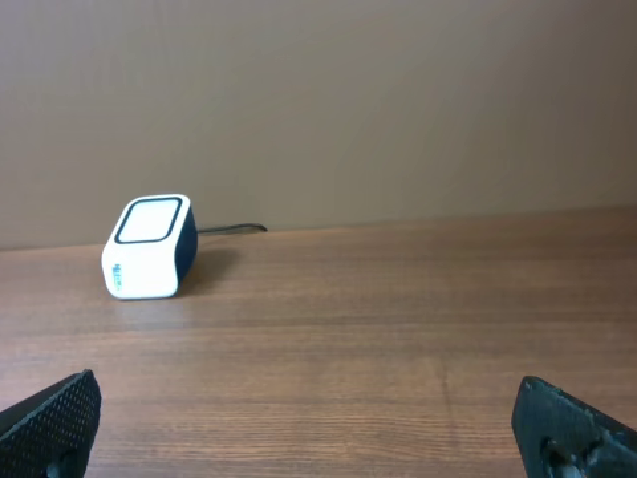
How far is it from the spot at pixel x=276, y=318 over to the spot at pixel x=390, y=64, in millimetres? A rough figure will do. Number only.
344
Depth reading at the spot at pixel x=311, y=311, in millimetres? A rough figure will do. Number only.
451
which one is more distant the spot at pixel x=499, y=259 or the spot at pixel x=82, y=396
spot at pixel x=499, y=259
